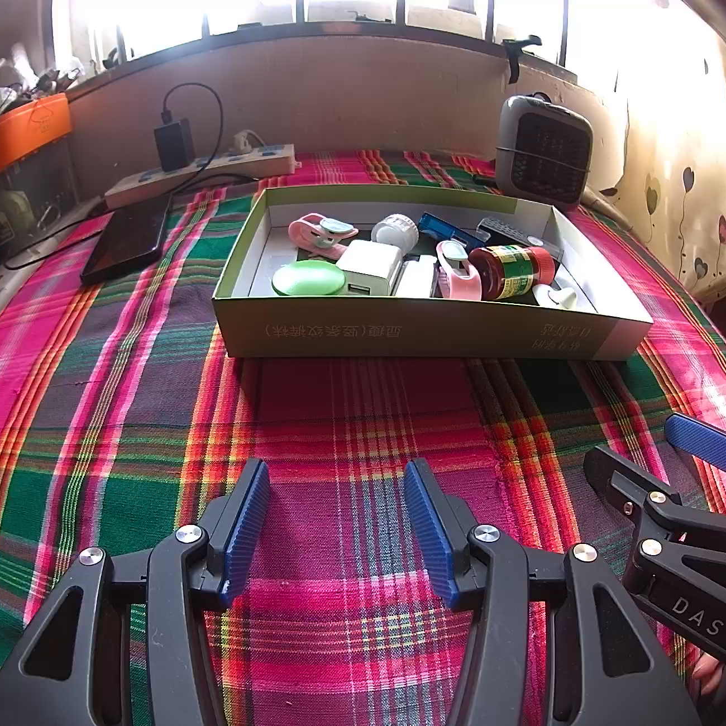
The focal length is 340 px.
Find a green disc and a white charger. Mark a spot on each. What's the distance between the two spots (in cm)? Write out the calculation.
Green disc: at (309, 280), depth ≈ 14.6 cm
White charger: at (369, 267), depth ≈ 17.2 cm
Gap across the image ≈ 3.3 cm
Depth gap = 17.2 - 14.6 = 2.6 cm
Distance = √(gap across the image² + depth gap²) = √(3.3² + 2.6²) = 4.2 cm
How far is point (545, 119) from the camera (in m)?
0.236
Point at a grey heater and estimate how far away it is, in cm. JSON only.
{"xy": [542, 151], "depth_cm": 26.4}
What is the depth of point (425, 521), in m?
0.089
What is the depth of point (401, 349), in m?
0.157
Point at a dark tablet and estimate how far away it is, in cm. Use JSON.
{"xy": [129, 238], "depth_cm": 25.0}
